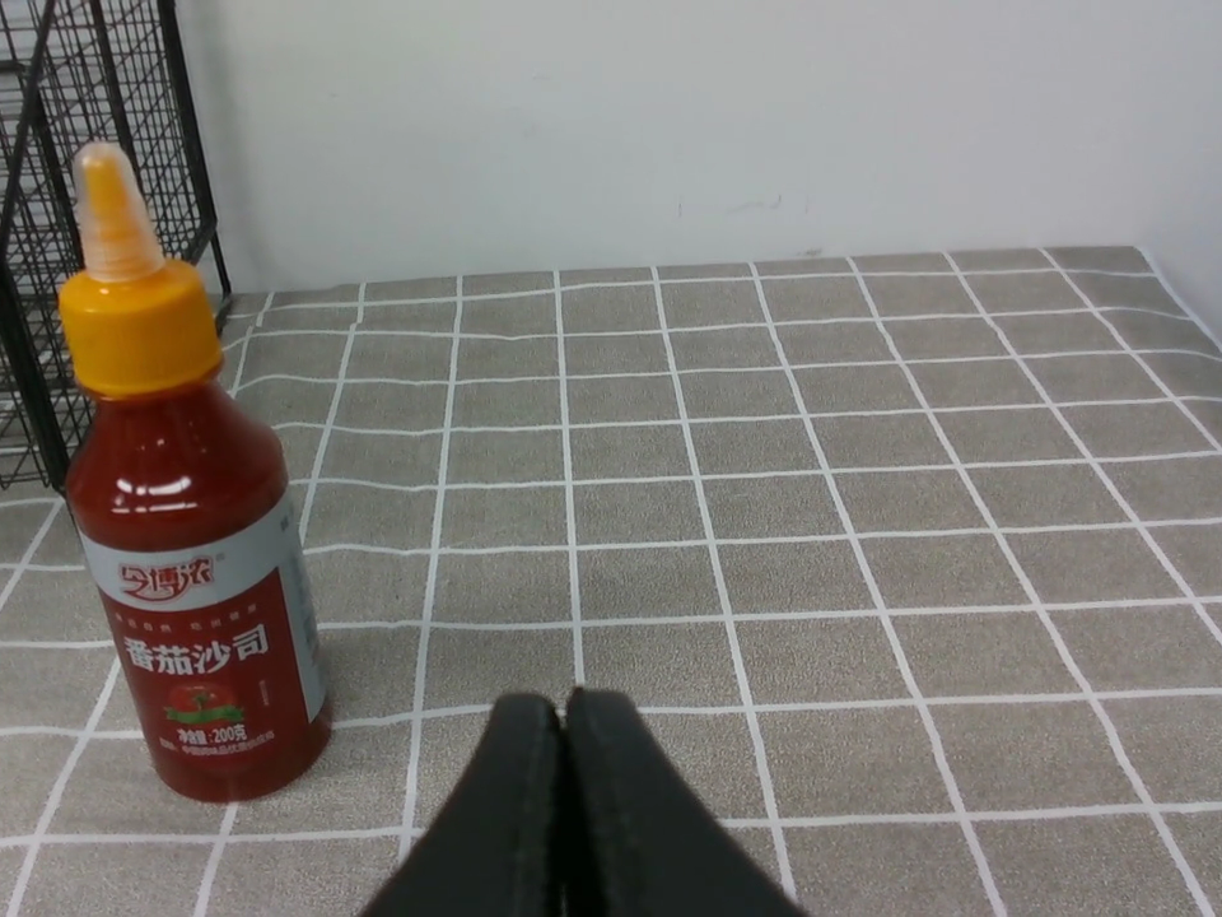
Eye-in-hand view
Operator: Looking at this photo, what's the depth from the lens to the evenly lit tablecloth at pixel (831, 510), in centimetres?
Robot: around 42.4 cm
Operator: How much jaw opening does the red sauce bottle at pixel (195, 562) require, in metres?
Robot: around 0.051 m
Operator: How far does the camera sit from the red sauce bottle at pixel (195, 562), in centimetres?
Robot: around 27.8 cm
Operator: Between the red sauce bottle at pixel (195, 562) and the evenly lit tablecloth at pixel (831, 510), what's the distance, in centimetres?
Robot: around 24.1 cm
